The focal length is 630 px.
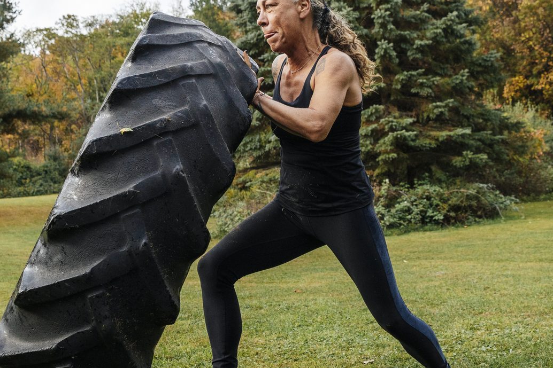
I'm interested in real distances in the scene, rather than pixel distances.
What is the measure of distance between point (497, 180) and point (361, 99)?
1663cm

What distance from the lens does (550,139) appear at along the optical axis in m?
23.7

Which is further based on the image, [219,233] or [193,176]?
[219,233]

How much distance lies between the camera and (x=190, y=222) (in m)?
2.37

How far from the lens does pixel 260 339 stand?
5.07 m

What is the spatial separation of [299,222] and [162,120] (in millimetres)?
1128

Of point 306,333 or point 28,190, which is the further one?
point 28,190

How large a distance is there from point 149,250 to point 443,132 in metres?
13.0

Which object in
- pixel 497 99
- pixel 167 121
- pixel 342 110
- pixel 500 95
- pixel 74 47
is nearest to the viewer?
pixel 167 121

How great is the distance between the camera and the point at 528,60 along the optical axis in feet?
110

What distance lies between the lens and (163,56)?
2.58 meters

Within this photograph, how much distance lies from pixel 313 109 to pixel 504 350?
260 centimetres

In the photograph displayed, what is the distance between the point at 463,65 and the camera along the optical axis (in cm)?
1637

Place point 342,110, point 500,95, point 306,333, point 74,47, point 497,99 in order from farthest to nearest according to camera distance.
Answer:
1. point 74,47
2. point 500,95
3. point 497,99
4. point 306,333
5. point 342,110

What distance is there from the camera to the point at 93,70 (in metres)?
43.9

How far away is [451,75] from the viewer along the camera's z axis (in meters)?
15.9

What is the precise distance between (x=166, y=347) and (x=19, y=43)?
18.4 metres

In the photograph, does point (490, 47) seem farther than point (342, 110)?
Yes

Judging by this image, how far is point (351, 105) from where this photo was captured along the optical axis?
10.2ft

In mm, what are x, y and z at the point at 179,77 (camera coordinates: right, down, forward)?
(-384, -422, 2507)

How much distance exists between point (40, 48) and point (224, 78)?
46.7m

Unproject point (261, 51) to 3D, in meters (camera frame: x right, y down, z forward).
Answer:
(-0.42, -3.64, 17.40)

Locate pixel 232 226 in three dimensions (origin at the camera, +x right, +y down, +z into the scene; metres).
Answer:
(-1.04, 1.01, 14.85)
